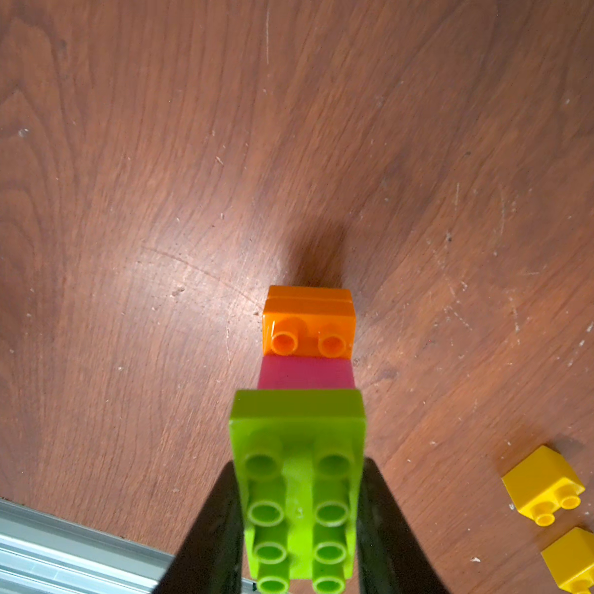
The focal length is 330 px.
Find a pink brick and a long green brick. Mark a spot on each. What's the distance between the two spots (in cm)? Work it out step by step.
Pink brick: pixel (305, 374), depth: about 10.9 cm
Long green brick: pixel (300, 488), depth: about 8.1 cm
Gap in the image plane: about 1.9 cm
Depth gap = 10.9 - 8.1 = 2.8 cm
Distance = sqrt(gap in the image plane^2 + depth gap^2) = sqrt(1.9^2 + 2.8^2) = 3.4 cm
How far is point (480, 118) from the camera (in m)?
0.122
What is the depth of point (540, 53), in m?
0.114
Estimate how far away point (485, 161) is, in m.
0.128
